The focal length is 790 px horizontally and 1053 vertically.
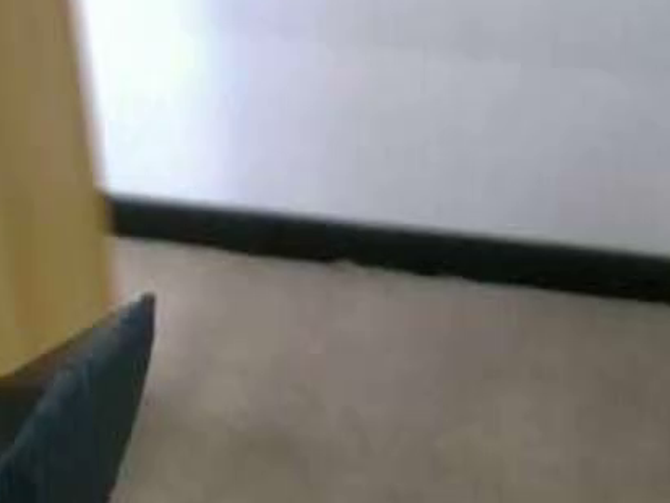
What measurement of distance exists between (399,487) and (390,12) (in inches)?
16.24

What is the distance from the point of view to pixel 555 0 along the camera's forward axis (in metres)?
0.895

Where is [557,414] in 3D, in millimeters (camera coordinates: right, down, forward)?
(269, 148, 933)

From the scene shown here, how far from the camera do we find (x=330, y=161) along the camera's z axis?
1020mm

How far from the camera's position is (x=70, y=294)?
0.736 meters

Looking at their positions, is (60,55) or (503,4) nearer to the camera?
(60,55)

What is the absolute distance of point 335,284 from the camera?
43.97 inches

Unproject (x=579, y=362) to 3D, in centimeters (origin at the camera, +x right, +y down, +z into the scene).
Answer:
(31.4, 10.7, 99.1)

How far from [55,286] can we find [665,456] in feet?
2.140

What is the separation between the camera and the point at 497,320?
3.467ft

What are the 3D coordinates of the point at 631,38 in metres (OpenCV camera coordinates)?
(0.335, -0.181, 0.887)

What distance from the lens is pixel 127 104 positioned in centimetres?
106.5

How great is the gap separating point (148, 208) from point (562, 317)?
0.575m

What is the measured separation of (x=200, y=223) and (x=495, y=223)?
1.313 feet

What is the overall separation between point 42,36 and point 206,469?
1.266 feet

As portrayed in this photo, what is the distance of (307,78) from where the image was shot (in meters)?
0.993

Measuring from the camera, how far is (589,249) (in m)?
0.977

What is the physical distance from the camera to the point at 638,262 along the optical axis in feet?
3.190

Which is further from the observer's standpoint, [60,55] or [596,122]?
[596,122]

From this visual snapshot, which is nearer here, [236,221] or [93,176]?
[93,176]

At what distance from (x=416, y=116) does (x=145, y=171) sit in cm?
37.2
